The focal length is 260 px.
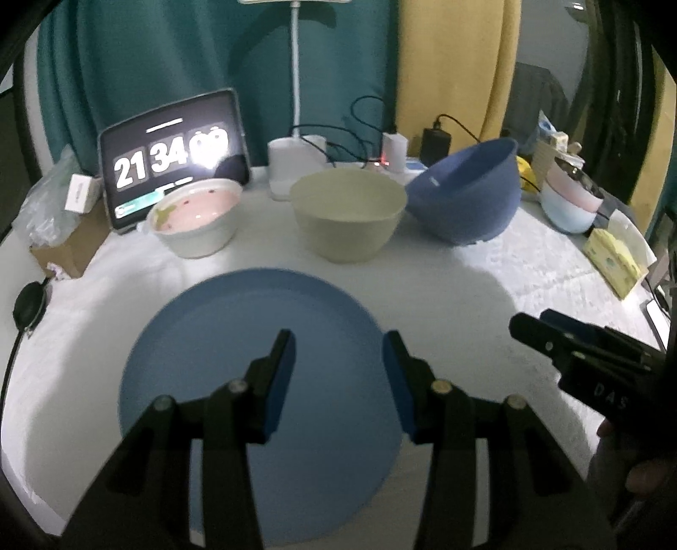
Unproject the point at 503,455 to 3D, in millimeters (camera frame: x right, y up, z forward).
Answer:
(48, -52, 49)

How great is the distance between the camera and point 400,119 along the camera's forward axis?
1.275 feet

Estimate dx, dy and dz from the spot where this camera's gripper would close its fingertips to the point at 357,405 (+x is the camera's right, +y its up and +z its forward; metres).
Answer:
(0.013, -0.047, 0.015)

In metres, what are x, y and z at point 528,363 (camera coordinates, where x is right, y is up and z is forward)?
(0.173, -0.081, 0.177)

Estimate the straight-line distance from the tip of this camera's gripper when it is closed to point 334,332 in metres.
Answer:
0.06

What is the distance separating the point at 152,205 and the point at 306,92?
0.975 feet

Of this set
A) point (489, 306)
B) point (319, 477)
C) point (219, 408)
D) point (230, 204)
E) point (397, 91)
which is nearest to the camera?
point (219, 408)

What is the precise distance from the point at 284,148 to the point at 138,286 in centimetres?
27.6

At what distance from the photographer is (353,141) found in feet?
1.40

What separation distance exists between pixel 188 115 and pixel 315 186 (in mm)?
254

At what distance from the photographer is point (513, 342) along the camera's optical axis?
19.5cm

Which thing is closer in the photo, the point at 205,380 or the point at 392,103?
the point at 205,380

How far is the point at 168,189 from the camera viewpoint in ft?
1.04

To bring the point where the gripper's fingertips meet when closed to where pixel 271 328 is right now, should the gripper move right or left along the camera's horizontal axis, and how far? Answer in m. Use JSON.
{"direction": "left", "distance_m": 0.050}

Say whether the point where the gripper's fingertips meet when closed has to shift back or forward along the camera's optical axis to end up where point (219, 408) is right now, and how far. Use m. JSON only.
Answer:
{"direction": "back", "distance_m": 0.066}

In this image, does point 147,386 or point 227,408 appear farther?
point 147,386

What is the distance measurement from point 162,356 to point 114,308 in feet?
0.40

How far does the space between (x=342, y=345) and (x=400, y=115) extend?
0.40 metres

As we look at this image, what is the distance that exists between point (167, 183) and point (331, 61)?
31.7 centimetres

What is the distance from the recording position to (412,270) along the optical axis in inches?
10.39

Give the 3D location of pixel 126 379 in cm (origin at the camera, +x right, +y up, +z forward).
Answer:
(-16.1, -8.1, 13.8)

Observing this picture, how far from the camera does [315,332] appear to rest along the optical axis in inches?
7.41

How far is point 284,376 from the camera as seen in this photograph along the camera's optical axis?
0.310 ft

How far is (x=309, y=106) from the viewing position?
1.170 ft

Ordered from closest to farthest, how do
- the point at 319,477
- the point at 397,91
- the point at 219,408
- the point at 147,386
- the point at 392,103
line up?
the point at 219,408 → the point at 319,477 → the point at 147,386 → the point at 397,91 → the point at 392,103

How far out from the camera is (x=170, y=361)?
0.561ft

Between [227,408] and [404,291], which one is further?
[404,291]
